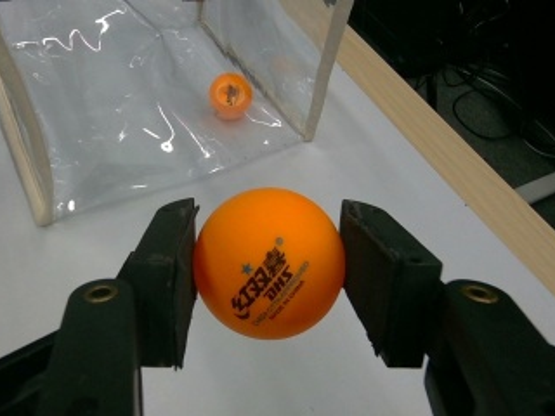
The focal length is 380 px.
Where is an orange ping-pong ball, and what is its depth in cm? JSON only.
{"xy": [231, 91], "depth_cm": 33.3}
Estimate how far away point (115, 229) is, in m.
0.28
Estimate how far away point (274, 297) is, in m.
0.08
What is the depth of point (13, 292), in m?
0.24
